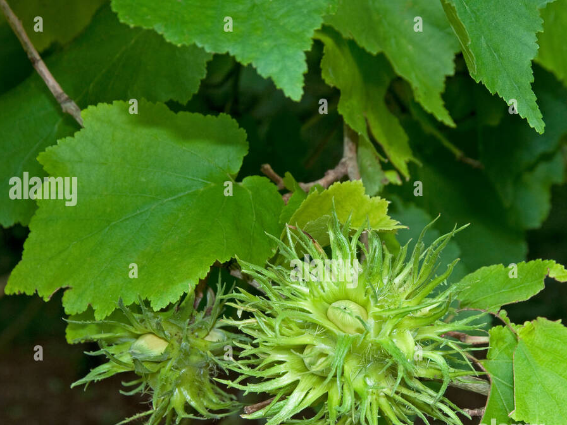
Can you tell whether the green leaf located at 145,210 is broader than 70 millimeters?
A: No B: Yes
B: Yes
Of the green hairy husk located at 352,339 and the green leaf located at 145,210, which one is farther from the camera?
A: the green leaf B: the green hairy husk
A: the green leaf
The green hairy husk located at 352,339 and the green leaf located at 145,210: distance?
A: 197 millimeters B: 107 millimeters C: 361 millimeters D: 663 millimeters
B: 107 millimeters
